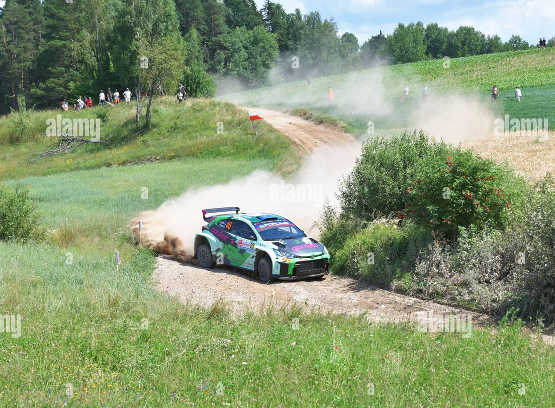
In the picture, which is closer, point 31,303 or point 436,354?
point 436,354

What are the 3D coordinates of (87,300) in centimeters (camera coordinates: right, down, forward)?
(-385, 196, 1203)

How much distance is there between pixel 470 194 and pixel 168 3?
49672 millimetres

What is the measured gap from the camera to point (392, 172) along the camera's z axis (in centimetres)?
2133

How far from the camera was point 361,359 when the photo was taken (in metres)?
8.52

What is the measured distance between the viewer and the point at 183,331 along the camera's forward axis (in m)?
9.86

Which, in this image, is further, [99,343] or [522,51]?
[522,51]

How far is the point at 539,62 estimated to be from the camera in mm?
69872

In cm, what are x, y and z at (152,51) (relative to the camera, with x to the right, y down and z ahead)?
(-990, -1205, 4709)

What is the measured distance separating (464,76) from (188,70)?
3287 cm

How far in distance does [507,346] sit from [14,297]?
9.48 metres

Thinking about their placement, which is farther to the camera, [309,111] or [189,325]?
[309,111]

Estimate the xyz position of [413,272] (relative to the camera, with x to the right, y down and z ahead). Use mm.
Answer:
(3946, 1991, 16906)

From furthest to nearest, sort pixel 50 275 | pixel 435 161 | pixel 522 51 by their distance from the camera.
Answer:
pixel 522 51 > pixel 435 161 > pixel 50 275

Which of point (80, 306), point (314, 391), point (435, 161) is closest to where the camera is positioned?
point (314, 391)

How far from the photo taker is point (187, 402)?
23.3 feet

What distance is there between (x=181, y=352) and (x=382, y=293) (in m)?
8.98

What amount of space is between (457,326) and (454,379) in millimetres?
4811

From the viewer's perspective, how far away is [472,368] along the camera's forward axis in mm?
8018

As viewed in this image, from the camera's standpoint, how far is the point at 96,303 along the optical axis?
11743 mm

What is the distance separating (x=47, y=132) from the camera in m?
55.6

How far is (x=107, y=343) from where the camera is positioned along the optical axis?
9.28m

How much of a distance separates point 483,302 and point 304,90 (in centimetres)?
6243
